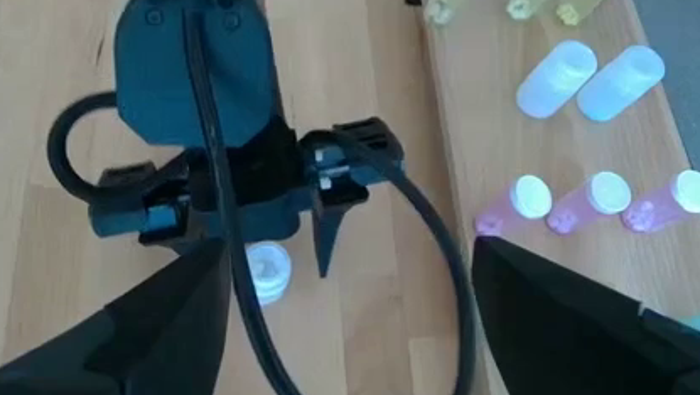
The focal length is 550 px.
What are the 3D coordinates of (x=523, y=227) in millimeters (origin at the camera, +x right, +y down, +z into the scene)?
(124, 21, 411)

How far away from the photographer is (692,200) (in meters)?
0.374

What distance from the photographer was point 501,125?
0.438m

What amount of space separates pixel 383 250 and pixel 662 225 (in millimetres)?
197

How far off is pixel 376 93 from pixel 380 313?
0.188 metres

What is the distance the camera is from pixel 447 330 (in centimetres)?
42.1

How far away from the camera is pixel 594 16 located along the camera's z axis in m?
0.500

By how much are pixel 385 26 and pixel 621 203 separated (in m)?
0.259

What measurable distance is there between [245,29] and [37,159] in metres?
0.295

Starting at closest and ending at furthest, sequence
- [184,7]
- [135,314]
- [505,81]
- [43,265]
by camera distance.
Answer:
1. [135,314]
2. [184,7]
3. [43,265]
4. [505,81]

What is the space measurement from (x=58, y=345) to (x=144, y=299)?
1.4cm

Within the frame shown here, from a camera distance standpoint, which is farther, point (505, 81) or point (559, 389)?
point (505, 81)

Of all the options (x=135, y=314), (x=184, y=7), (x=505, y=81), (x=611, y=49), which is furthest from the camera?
(x=611, y=49)

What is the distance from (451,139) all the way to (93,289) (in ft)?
0.940

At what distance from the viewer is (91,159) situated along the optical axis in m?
0.414

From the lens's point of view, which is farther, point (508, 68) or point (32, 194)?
point (508, 68)

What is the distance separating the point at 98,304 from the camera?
0.379m

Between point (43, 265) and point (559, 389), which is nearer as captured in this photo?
point (559, 389)

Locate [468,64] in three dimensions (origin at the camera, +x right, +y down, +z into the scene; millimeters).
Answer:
(96, -109, 454)

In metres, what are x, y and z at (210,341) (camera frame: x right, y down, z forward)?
(-0.022, 0.023, 0.086)

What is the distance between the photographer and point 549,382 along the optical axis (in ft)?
0.267

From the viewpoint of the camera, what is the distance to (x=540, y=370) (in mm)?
83

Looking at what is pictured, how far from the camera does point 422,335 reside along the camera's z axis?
416 millimetres
